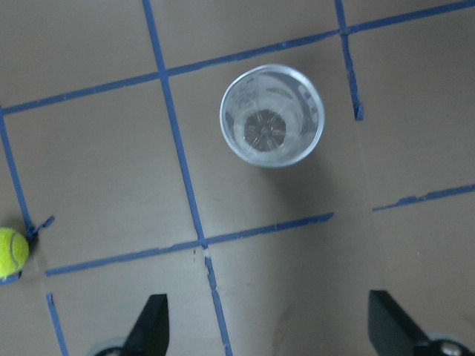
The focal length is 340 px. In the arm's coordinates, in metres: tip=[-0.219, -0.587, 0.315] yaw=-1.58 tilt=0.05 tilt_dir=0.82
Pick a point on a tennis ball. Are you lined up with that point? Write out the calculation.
Tennis ball: at (13, 245)
Spot straight below the gripper: (259, 203)
Offset right in the image ≈ -0.322 m
Offset up in the image ≈ -0.045 m
Image right, in the arm's axes = (cos(yaw), sin(yaw)) = (cos(-1.58), sin(-1.58)) = (-0.009, -1.000)
Image up, in the arm's axes = (-sin(yaw), cos(yaw)) = (1.000, -0.009)
Move = offset right × image right + offset up × image up = -0.322 × (-0.009, -1.000) + (-0.045) × (1.000, -0.009) = (-0.042, 0.322) m
New position = tip + move = (-0.219, -0.587) + (-0.042, 0.322) = (-0.261, -0.265) m
Length of the move = √((-0.042)² + 0.322²) = 0.325 m
Lined up (within 0.02 m)? 0.325 ≥ 0.02, so no
